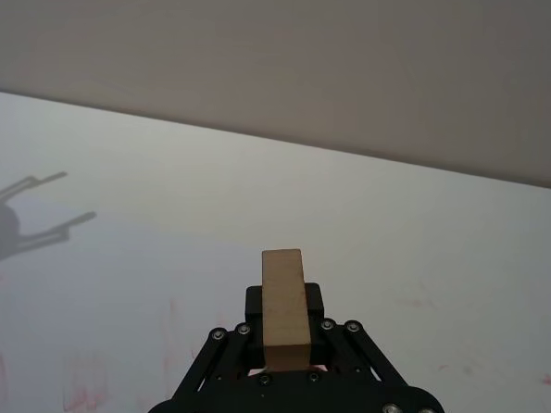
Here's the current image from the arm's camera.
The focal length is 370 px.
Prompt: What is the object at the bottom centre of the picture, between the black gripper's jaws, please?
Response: A light brown rectangular block

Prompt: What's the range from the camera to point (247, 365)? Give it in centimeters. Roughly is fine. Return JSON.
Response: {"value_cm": 14}

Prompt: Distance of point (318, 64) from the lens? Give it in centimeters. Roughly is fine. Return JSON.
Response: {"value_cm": 37}

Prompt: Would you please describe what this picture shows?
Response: A black gripper holds a light brown rectangular block over a white surface with faint reddish smudges, with a shadow on the left and a plain greyish-beige area behind.

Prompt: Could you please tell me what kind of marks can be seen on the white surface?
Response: The white surface has faint reddish smudges on it.

